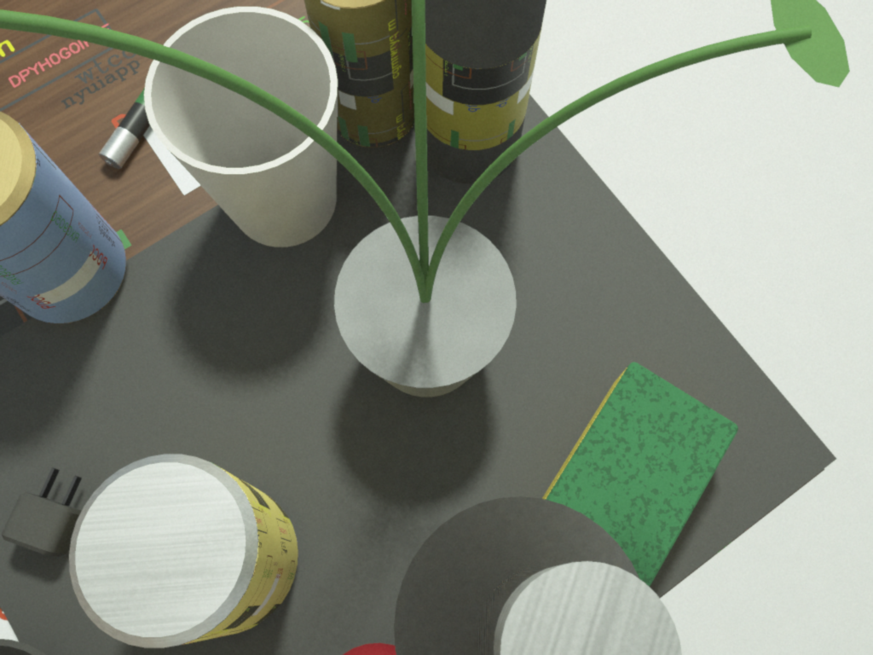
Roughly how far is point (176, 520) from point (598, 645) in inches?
9.17

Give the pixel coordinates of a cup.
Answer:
(247, 129)

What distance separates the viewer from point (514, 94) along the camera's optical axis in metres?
0.420

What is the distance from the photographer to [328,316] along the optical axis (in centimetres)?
47.4

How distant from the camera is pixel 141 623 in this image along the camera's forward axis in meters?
0.322

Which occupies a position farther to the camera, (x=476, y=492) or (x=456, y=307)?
(x=476, y=492)

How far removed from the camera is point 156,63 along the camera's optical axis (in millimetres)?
390

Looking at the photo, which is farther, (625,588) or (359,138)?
(359,138)

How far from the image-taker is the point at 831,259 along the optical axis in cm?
123.3

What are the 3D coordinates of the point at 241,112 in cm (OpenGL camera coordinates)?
(-10.5, 11.6, -45.9)

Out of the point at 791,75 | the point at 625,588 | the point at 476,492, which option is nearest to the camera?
the point at 625,588

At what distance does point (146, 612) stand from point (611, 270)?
298mm

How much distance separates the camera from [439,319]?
1.291ft

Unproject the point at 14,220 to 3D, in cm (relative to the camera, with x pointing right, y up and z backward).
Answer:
(-18.2, 4.6, -36.7)

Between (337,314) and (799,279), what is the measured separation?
1.008 m

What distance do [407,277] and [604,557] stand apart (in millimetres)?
196

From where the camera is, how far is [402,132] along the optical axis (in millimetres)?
498

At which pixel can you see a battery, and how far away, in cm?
(126,135), 49.5 cm

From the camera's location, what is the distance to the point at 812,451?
45.2 centimetres
